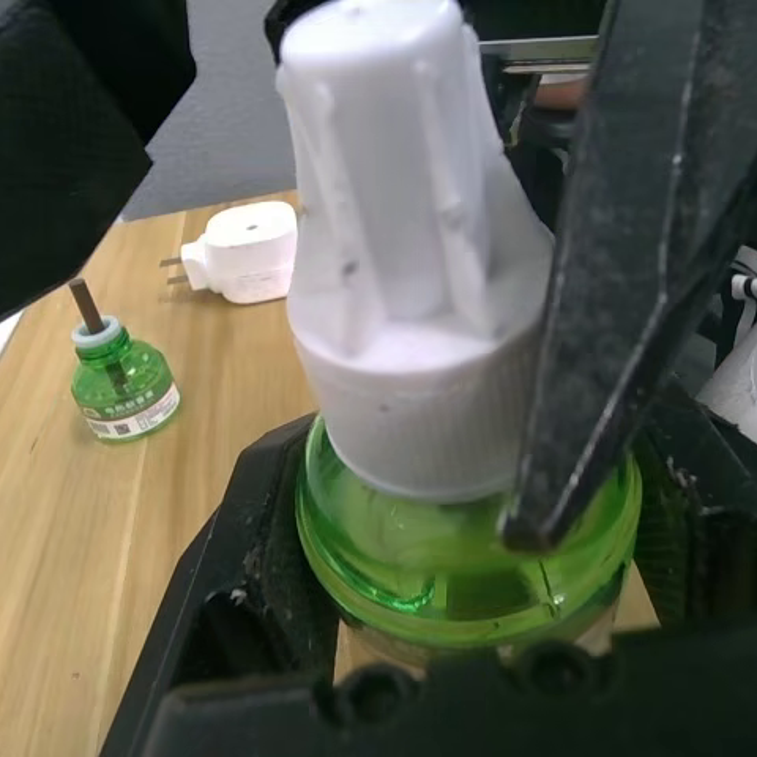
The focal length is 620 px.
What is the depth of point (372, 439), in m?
0.060
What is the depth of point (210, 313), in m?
0.367
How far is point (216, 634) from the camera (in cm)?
6.2
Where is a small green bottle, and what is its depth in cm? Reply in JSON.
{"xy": [123, 387], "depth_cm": 27.4}
